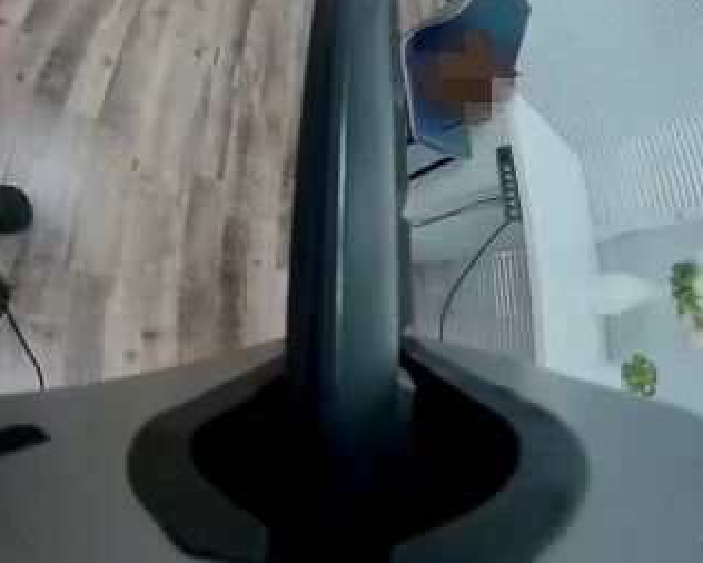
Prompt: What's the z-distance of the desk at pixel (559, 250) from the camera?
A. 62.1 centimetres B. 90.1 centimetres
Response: A

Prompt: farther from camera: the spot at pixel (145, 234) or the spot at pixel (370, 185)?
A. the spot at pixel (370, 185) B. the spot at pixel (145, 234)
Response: B

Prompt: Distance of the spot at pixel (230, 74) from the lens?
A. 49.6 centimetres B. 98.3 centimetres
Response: B

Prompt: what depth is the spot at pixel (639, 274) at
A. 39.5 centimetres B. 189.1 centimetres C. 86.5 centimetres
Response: C

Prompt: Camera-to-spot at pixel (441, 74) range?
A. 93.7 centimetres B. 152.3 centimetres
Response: A

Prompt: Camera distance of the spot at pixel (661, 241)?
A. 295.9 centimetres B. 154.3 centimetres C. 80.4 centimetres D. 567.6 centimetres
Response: C

